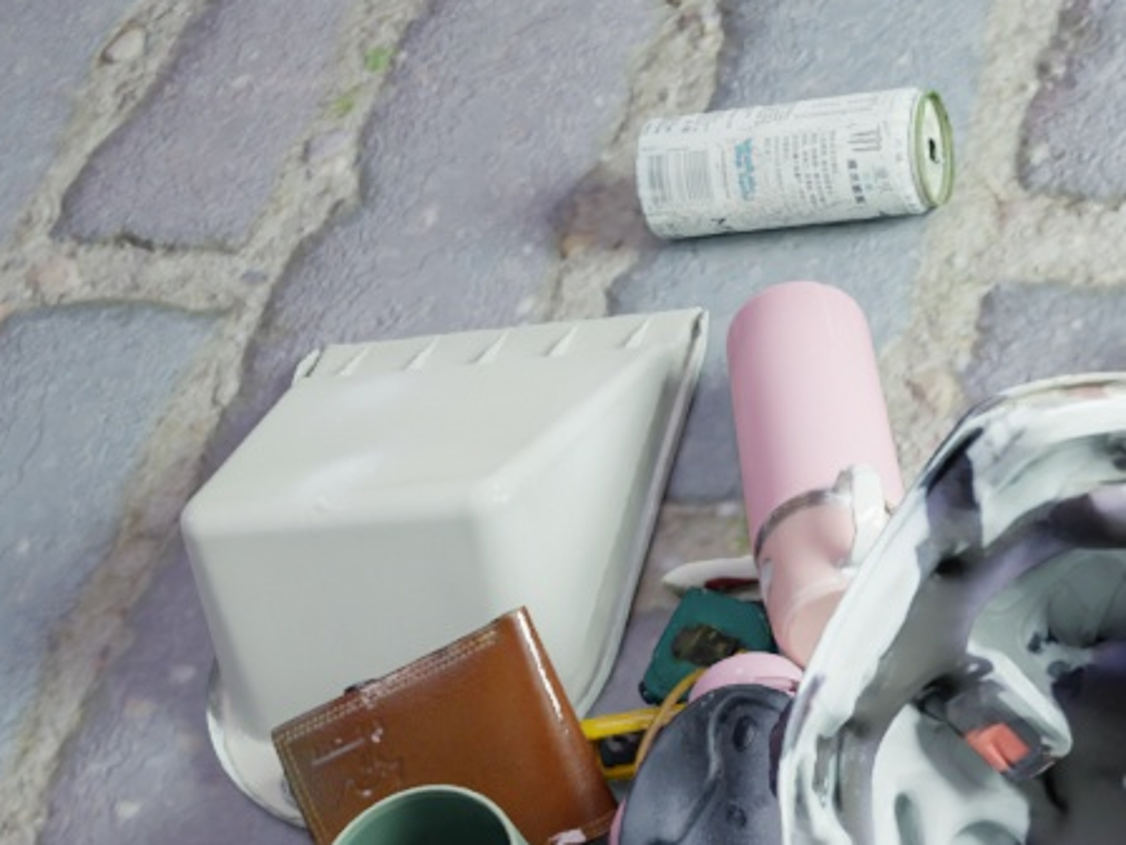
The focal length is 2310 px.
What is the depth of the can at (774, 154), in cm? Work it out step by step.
Edges: (634, 184), (952, 144)
Real size parallel to the image plane ≈ 15.3 cm
Size in the image = √((952 - 634)² + (184 - 144)²) = 321 px
Distance from the camera = focal length × real size / size in the image = 2310 × 15.3 / 321 = 110.1 cm
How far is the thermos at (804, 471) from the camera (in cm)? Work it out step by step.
Edges: (748, 300), (809, 658)
Real size parallel to the image plane ≈ 15.0 cm
Size in the image = √((809 - 748)² + (658 - 300)²) = 363 px
Distance from the camera = focal length × real size / size in the image = 2310 × 15.0 / 363 = 95.5 cm
